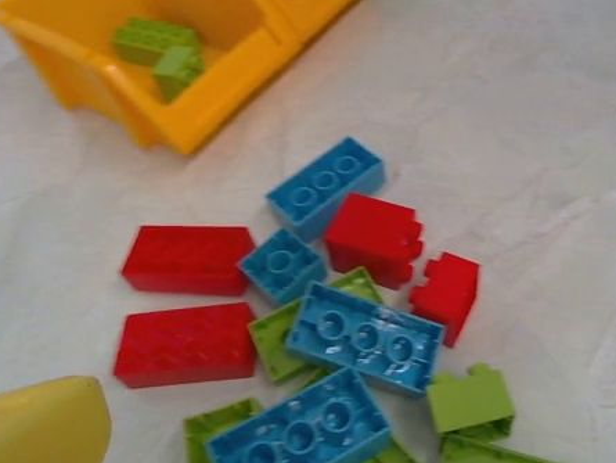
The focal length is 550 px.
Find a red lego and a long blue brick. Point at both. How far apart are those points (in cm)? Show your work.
Red lego: pixel (193, 344), depth ≈ 25.7 cm
Long blue brick: pixel (341, 329), depth ≈ 24.4 cm
Offset across the image ≈ 7.2 cm
Depth offset = 25.7 - 24.4 = 1.3 cm
Total distance = sqrt(offset across the image^2 + depth offset^2) = sqrt(7.2^2 + 1.3^2) = 7.3 cm
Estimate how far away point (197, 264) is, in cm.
28.3
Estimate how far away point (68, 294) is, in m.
0.305
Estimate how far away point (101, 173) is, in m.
0.364
